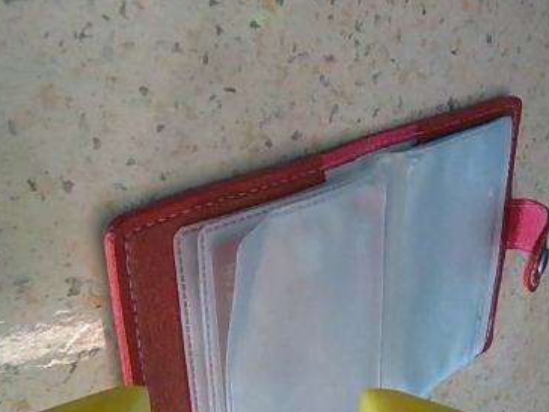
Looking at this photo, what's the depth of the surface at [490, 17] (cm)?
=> 19.0
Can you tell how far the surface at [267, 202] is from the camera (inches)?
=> 5.4
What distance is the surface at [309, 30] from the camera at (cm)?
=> 13.9
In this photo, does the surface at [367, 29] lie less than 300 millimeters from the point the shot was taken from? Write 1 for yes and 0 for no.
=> 1
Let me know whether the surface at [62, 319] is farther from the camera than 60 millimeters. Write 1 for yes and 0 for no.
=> 1
